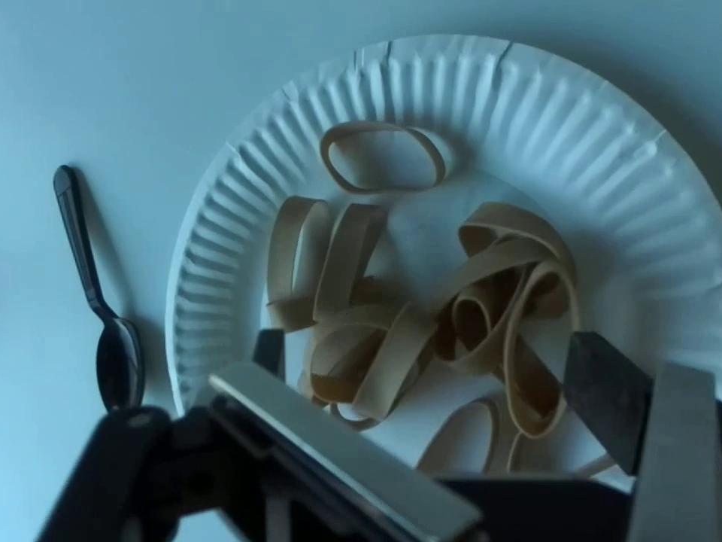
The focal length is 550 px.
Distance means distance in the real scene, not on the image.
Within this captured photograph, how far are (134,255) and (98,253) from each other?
1.07 inches

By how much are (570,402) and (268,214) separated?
0.150m

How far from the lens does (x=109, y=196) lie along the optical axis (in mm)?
302

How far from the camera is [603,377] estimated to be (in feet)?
0.488

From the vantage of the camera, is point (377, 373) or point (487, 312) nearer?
point (487, 312)

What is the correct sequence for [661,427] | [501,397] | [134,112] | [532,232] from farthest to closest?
[134,112] → [501,397] → [532,232] → [661,427]

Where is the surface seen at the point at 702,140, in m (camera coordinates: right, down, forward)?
(0.115, -0.044, 0.196)

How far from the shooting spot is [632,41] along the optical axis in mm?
206

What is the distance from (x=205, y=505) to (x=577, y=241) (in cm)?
15.7

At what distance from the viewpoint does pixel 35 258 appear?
323mm

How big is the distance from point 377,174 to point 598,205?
3.40 inches

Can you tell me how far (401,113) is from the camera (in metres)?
0.229

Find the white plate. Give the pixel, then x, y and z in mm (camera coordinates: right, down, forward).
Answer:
[601,128], at (83, -49, 197)

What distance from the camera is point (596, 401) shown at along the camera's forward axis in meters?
0.152

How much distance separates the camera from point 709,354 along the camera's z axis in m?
0.177

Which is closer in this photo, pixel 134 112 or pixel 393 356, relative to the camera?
pixel 393 356

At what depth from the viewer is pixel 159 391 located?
0.281 meters

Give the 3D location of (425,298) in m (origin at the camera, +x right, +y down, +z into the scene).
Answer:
(0.026, 0.011, 0.227)
